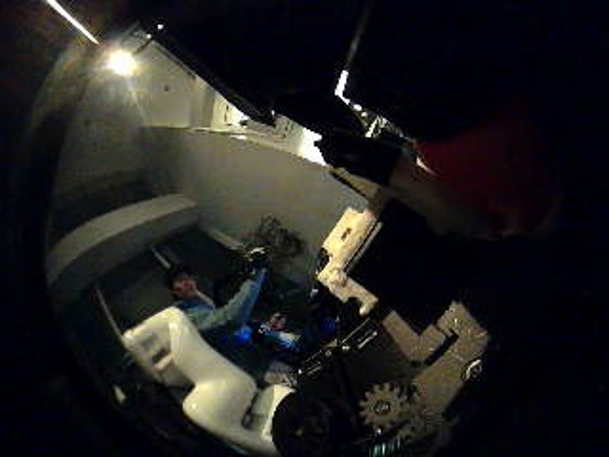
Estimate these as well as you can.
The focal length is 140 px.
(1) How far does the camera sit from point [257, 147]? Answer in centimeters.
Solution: 169.5 cm
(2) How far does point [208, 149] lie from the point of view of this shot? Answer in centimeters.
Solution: 185.8 cm
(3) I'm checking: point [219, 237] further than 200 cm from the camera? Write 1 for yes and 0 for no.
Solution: 1
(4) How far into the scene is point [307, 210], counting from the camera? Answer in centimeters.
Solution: 190.1 cm
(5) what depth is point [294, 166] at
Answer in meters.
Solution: 1.701 m
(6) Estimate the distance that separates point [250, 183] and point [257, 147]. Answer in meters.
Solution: 0.514 m
